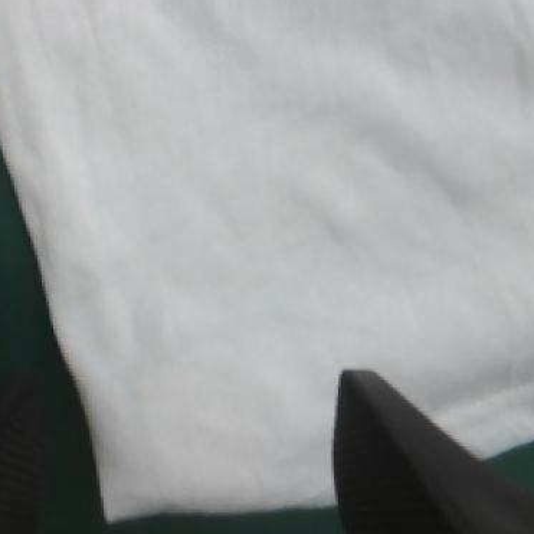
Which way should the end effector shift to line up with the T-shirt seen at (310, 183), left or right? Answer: Should be right.
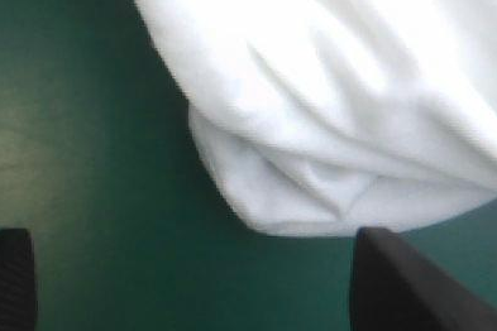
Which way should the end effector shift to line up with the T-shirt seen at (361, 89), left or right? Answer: Should be right.
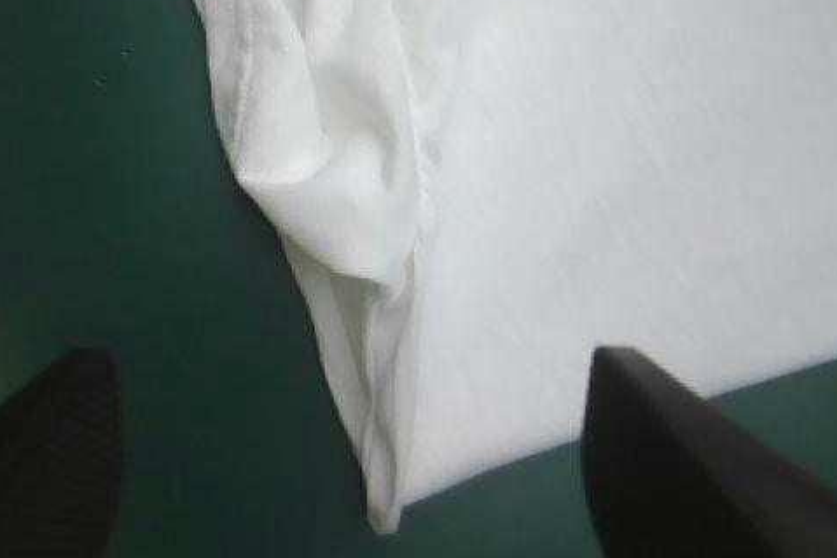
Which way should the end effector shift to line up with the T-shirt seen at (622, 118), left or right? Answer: Should be right.
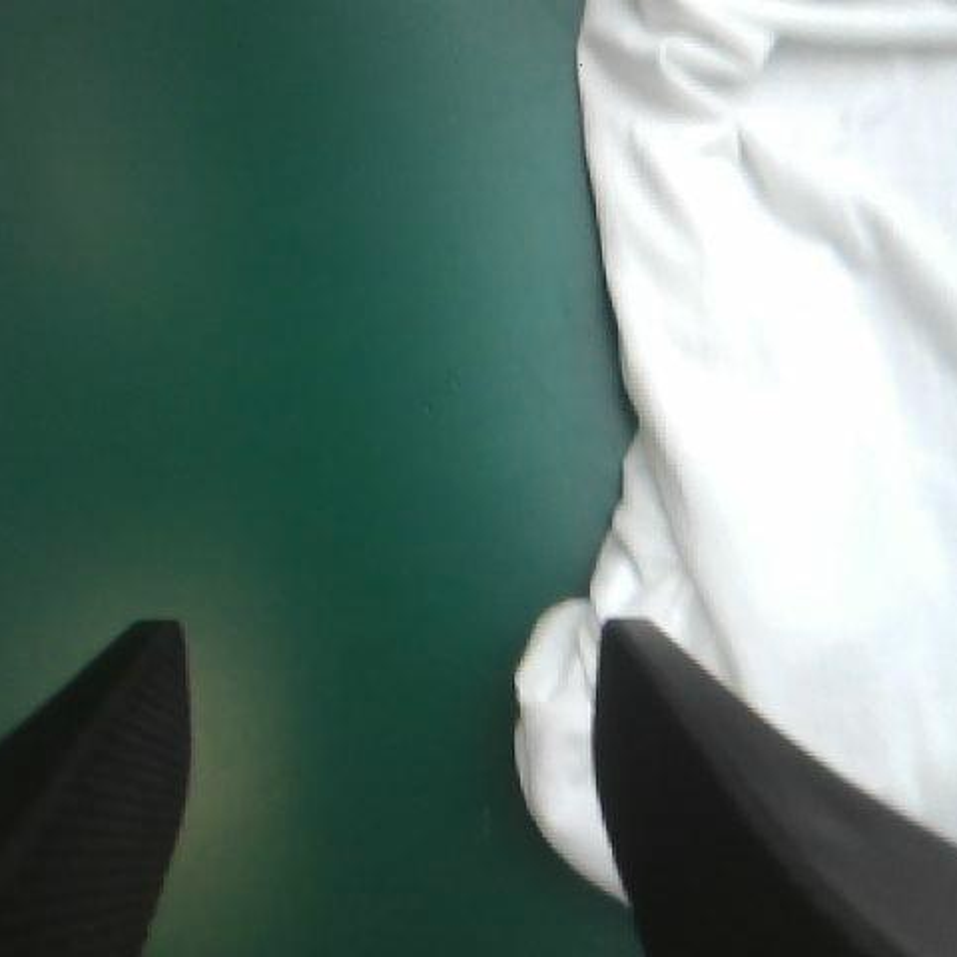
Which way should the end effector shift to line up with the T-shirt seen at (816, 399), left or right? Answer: Should be right.
